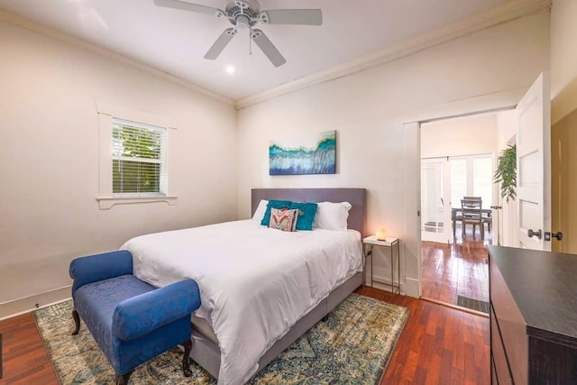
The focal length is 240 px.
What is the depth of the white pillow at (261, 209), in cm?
365.4
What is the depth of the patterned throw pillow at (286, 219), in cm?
293.4
